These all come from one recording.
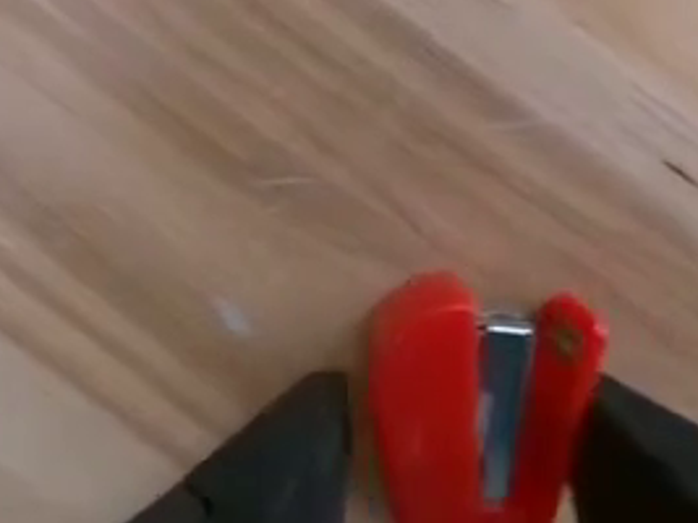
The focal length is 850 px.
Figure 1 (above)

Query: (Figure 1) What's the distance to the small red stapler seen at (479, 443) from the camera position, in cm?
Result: 10.3 cm.
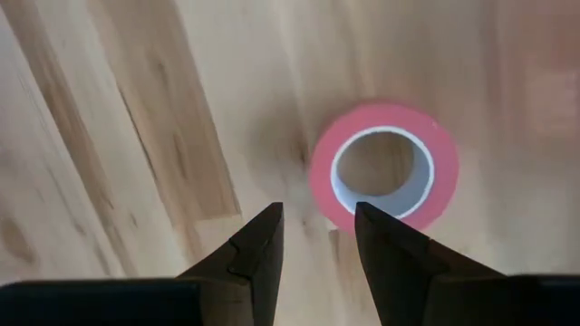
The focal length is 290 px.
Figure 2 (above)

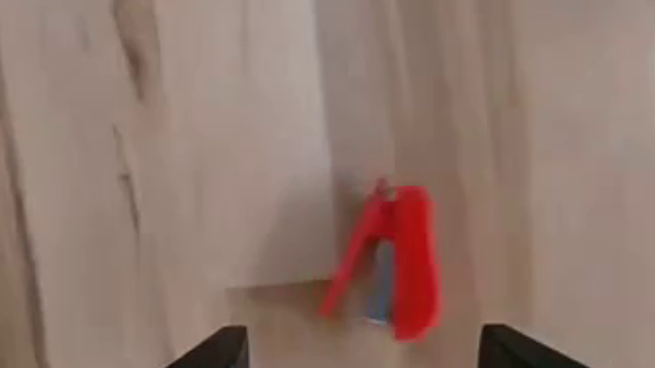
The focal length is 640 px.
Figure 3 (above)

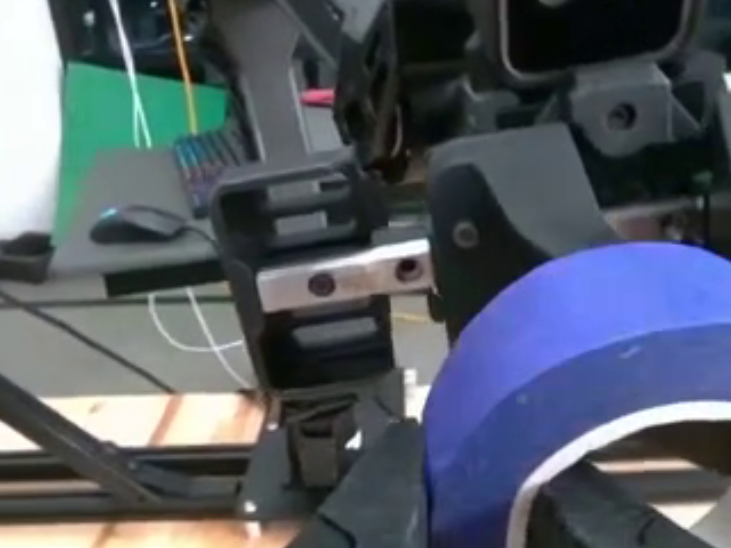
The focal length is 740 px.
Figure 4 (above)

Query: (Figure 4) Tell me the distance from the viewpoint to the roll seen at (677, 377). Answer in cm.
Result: 7.4 cm.
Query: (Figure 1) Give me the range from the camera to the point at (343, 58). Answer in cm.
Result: 10.7 cm.
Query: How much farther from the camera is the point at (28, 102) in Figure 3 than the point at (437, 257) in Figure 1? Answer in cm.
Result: 7.5 cm.
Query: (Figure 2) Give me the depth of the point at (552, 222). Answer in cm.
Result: 14.4 cm.
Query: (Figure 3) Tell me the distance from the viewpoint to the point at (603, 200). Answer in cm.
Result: 17.5 cm.
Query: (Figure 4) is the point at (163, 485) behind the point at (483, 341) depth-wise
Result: Yes.
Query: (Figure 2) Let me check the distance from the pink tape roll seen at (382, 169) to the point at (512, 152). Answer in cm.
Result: 6.0 cm.
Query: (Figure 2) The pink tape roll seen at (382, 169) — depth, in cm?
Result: 14.6 cm.
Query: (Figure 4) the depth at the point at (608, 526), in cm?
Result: 6.8 cm.
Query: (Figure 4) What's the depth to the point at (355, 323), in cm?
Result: 19.1 cm.
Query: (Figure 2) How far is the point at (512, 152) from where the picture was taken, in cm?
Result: 13.7 cm.
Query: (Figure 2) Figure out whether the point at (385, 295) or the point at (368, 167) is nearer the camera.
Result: The point at (385, 295).
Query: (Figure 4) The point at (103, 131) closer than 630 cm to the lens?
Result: Yes.
